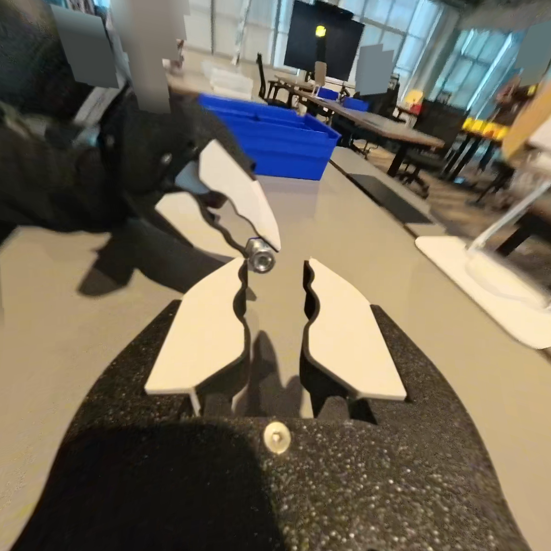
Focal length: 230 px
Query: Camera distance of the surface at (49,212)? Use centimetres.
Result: 25 centimetres
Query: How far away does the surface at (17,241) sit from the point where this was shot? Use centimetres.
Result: 25 centimetres
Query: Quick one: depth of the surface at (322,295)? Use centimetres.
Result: 9 centimetres
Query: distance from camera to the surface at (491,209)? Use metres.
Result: 3.41 metres
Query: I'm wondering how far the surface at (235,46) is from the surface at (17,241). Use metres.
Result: 2.35 metres
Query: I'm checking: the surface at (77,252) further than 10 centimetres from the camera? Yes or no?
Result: Yes
